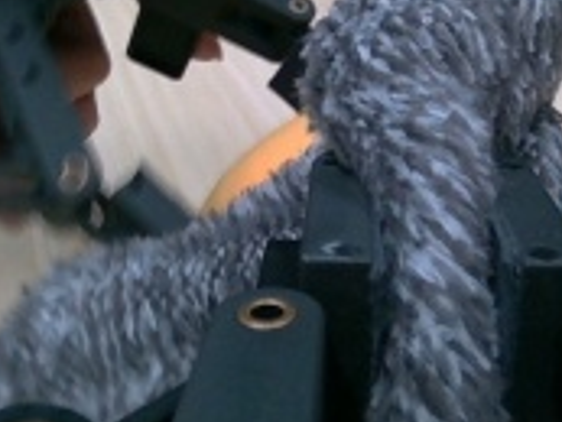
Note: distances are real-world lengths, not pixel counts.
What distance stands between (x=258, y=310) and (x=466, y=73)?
3.9cm

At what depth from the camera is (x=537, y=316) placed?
0.071m

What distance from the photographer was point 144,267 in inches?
3.55

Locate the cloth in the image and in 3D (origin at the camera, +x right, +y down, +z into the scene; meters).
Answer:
(436, 66), at (0.019, -0.018, 0.084)

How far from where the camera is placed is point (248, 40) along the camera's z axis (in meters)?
0.185

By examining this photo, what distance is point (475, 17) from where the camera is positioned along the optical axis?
85 millimetres

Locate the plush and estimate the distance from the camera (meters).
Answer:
(443, 147), 0.080 meters

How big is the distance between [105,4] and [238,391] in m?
0.444

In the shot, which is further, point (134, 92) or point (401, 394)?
point (134, 92)

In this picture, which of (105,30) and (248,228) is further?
(105,30)

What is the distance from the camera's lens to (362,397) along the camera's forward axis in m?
0.076

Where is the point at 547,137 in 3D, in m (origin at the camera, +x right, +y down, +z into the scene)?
(0.036, -0.010, 0.091)

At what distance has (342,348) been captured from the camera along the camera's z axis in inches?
2.95

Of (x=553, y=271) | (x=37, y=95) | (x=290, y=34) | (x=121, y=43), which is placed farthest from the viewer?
(x=121, y=43)

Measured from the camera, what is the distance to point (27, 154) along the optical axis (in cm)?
14.4

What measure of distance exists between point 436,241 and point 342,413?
0.021 m

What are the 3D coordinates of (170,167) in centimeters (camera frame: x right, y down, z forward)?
(-5.1, -2.1, 33.7)

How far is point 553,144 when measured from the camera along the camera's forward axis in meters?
0.092

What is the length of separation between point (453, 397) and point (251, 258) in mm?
30
